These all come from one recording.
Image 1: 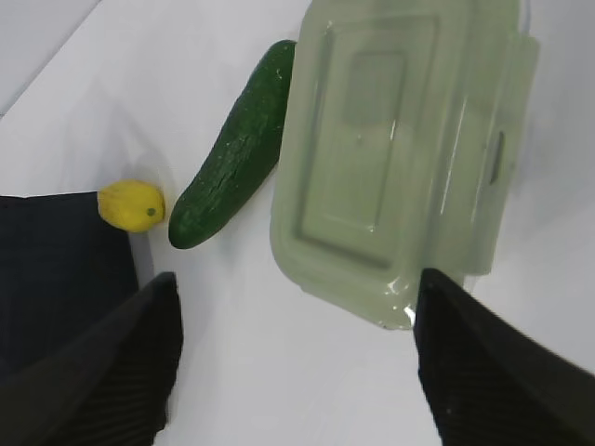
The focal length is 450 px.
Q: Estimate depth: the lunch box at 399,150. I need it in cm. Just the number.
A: 17.6
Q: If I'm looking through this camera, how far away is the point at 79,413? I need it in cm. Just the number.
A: 6.7
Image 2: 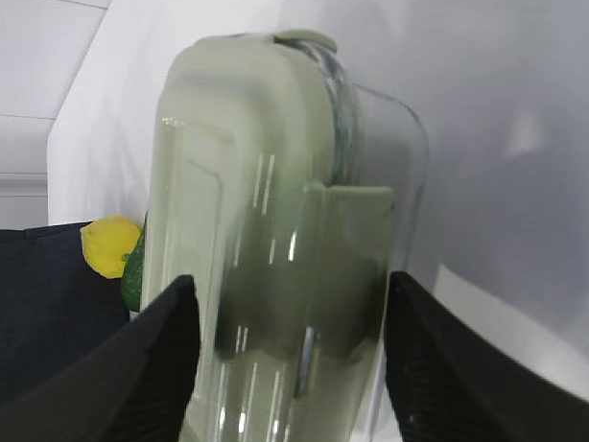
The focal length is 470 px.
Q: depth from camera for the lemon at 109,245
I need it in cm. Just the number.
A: 37.5
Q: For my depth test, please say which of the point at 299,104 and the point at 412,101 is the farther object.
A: point at 412,101
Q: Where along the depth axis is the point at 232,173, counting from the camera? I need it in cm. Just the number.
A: 11.2
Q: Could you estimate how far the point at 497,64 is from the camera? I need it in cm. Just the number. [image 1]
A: 15.8
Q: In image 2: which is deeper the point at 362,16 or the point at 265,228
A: point at 362,16
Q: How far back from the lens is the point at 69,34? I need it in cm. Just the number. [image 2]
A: 53.3
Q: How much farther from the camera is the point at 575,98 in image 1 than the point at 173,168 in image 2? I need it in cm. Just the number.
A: 4.0
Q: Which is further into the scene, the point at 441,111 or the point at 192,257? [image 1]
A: point at 192,257
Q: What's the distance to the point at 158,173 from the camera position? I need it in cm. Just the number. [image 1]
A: 42.8
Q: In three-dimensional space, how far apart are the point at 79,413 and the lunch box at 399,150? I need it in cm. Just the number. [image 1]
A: 14.0
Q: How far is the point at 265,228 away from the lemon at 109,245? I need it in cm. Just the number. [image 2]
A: 30.4
